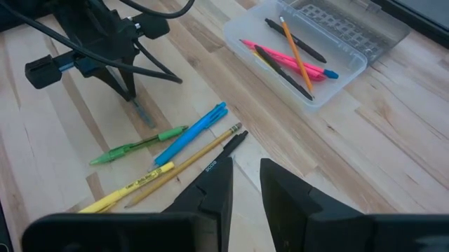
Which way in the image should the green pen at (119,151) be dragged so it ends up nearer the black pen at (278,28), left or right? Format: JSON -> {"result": "right"}
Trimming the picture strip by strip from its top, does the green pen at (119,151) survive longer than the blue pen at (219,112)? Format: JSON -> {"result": "yes"}
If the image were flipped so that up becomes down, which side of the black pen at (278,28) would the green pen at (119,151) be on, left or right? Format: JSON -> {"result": "left"}
